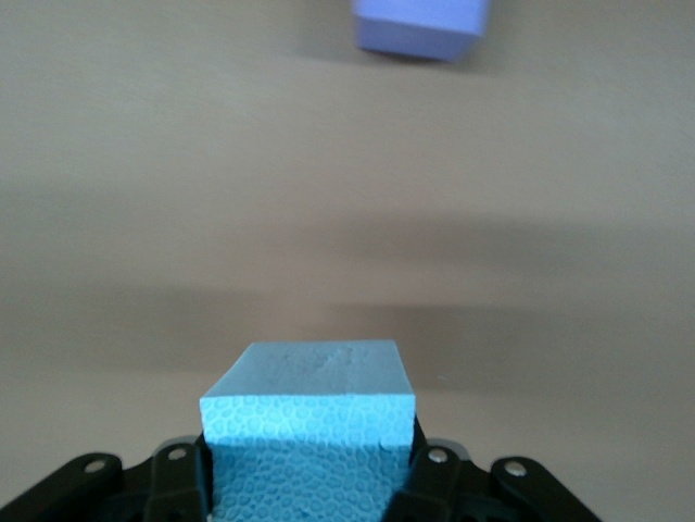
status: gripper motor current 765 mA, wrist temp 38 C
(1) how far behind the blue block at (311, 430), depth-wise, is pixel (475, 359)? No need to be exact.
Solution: Pixel (475, 359) is 194 mm farther back.
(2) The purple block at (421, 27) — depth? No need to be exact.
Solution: It's 203 mm away.
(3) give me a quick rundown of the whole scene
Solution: A black gripper at the bottom edge has a light blue foam-like block between its fingers. A purple-blue block sits on the plain grey-beige surface at the top, partly cut off by the frame. The rest of the surface is empty apart from soft shadows.
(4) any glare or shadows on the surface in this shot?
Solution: Yes, there are soft shadow bands and a faint warm reflection across the middle of the surface.
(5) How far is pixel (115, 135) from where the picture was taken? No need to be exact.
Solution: 269 mm, roughly.
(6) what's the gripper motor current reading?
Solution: The gripper motor current is 765 mA.
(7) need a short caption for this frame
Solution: Gripper holding a light blue block
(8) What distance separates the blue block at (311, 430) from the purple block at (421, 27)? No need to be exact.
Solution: They're about 188 mm apart.
